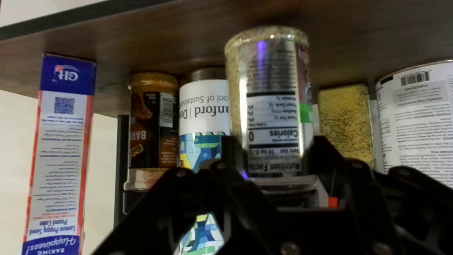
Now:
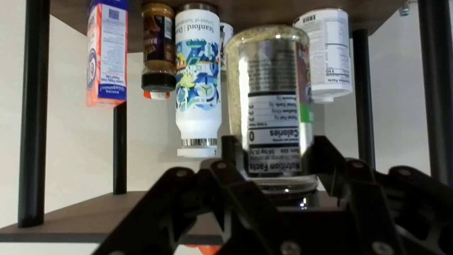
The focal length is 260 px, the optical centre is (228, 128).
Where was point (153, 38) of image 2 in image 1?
[141, 130]
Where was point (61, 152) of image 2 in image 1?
hidden
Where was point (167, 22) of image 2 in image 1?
[165, 100]
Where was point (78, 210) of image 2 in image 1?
out of view
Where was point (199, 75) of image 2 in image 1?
hidden
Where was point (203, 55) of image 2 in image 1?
hidden
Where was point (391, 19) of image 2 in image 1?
out of view
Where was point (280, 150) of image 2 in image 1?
moved
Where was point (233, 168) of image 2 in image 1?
on the gripper
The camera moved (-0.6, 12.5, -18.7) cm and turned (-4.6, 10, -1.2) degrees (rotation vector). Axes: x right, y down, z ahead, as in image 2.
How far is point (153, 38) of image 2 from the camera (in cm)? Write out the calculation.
Same point in image 1: (141, 130)
Lens distortion: small
Corrected for the turn = (141, 130) rotated by (4.6, -10, 1.2) degrees = (87, 106)
Shift in y = 106 - 38 = 68 px
Pixels from centre = 106 - 128 = -22 px
Depth = (focal length × move down - pixels from centre × move ahead) / shift = (260 × 12.5 - (-22) × (-18.7)) / 68 = (3250 - 411.4) / 68 = 2838.6 / 68 = 41.7 cm
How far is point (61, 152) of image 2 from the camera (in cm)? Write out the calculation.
Same point in image 1: hidden, so can't triangulate
Depth by eye ≈ 75.2 cm
